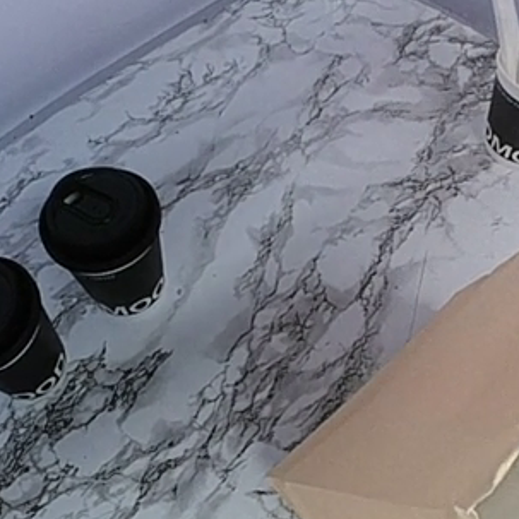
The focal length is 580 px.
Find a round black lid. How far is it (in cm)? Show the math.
Location: (100, 213)
Edge pixels: (40, 220), (160, 220)
Size in the image = 160 − 40 = 120 px
Actual size ≈ 8.6 cm
Distance = focal length × actual size ÷ size in the image = 580 × 8.6 ÷ 120 = 41.6 cm
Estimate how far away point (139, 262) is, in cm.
41.3
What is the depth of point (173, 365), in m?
0.466
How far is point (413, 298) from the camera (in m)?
0.463
